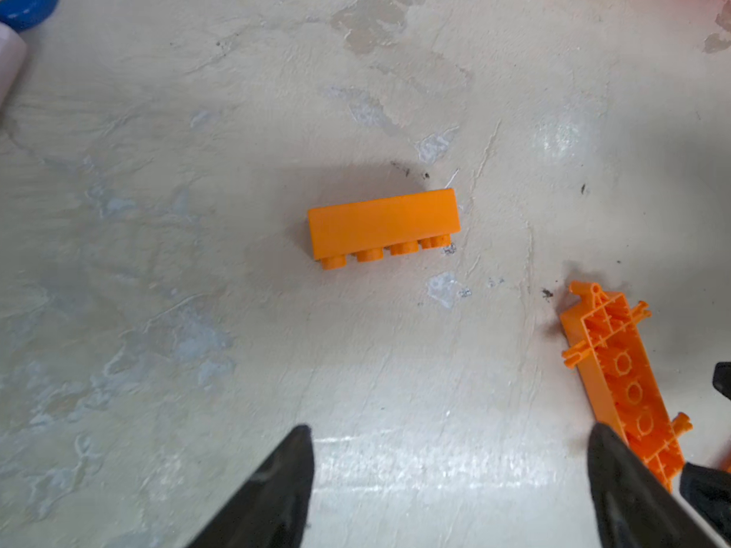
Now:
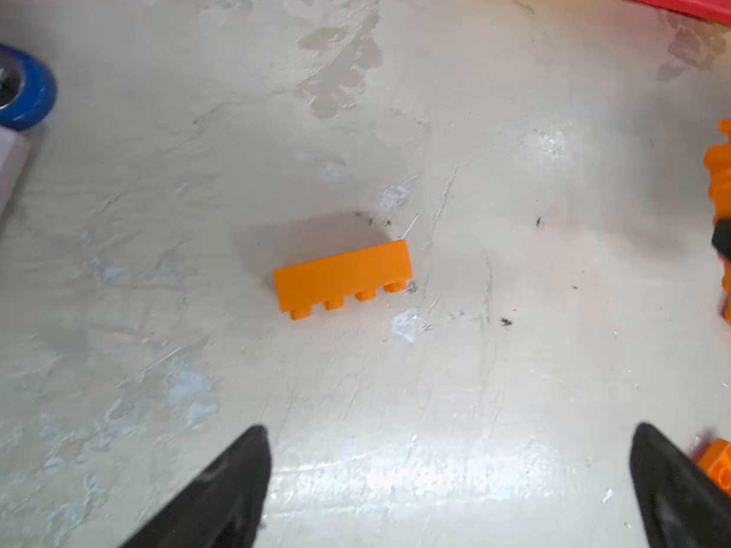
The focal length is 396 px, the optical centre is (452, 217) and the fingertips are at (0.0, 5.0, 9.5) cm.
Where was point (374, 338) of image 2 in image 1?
[408, 301]
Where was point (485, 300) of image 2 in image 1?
[526, 268]
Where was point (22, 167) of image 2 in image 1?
[16, 75]
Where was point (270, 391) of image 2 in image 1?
[292, 353]
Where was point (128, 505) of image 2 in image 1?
[127, 474]
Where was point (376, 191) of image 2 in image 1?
[414, 140]
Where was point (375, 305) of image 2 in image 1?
[410, 264]
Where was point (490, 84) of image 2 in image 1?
[537, 36]
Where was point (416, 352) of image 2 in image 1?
[452, 319]
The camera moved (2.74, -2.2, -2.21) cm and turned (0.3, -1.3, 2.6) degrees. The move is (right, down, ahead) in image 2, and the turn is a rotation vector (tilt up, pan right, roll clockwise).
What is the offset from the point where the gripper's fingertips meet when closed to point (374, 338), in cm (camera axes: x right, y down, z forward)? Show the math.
Match in image 1: (408, 301)
Lens distortion: small
Without the rotation = (408, 301) rotated by (-0.3, 1.3, -2.6) degrees = (421, 305)
Shift in x = 421 - 374 = 47 px
Pixels from centre = 421 - 452 = -31 px
Depth = (focal length * move right - pixels from centre * move ahead) / shift = (396 * 2.74 - (-31) * (-2.21)) / 47 = (1085.04 - 68.51) / 47 = 1016.53 / 47 = 21.6 cm
Right of the camera: about -4.3 cm
Down from the camera: about 6.3 cm
From the fingertips = (right, down, depth) - fingertips = (-4.3, 6.3, 21.6) - (0.0, 5.0, 9.5) = (-4.3, 1.3, 12.1) cm
Between the fingers? no
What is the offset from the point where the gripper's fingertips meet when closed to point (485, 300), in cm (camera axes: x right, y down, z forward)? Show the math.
Match in image 1: (526, 268)
Lens distortion: small
Without the rotation = (526, 268) rotated by (-0.3, 1.3, -2.6) degrees = (538, 267)
Shift in x = 538 - 485 = 53 px
Pixels from centre = 538 - 452 = 86 px
Depth = (focal length * move right - pixels from centre * move ahead) / shift = (396 * 2.74 - 86 * (-2.21)) / 53 = (1085.04 - (-190.06)) / 53 = 1275.1 / 53 = 24.1 cm
Right of the camera: about 2.0 cm
Down from the camera: about 4.8 cm
From the fingertips = (right, down, depth) - fingertips = (2.0, 4.8, 24.1) - (0.0, 5.0, 9.5) = (2.0, -0.2, 14.6) cm
Between the fingers? no
